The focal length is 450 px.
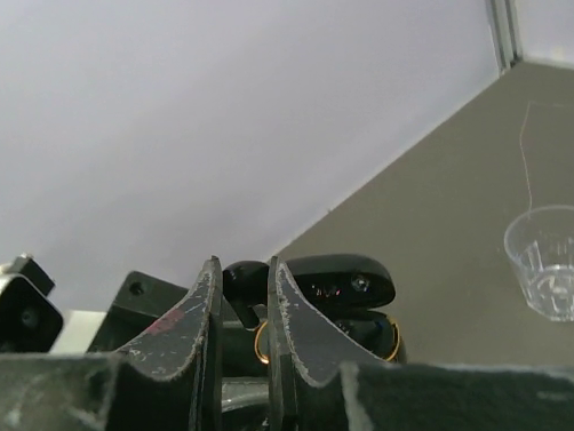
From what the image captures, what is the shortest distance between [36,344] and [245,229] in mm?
532

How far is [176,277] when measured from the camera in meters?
0.707

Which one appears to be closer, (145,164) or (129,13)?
(129,13)

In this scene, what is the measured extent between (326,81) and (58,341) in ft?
1.861

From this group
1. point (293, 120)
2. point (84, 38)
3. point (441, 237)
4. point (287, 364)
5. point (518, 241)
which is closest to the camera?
point (287, 364)

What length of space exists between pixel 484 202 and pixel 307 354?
1.924ft

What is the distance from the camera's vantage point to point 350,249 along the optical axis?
2.124ft

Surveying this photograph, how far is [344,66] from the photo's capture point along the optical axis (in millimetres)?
688

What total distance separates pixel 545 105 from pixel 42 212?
73.3 centimetres

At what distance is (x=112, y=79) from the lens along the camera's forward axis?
54.3cm

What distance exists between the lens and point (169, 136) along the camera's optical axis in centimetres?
60.8

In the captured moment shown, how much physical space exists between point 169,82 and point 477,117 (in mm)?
484

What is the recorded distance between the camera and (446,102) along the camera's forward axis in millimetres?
811

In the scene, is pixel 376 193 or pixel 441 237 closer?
pixel 441 237

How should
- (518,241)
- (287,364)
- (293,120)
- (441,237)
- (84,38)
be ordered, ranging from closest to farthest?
(287,364), (518,241), (84,38), (441,237), (293,120)

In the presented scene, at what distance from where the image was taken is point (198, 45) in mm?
575

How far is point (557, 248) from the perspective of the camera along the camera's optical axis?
46.5 cm

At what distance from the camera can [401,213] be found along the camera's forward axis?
653 millimetres

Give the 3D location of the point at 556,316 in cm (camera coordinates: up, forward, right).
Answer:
(-9.9, 45.5, 26.6)

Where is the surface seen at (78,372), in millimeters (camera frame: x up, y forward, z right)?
(-12, 33, -16)

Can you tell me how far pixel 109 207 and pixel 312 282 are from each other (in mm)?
519

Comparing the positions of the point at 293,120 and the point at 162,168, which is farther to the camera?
the point at 293,120

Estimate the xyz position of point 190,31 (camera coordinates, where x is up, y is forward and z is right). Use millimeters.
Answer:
(235, 563, -124)
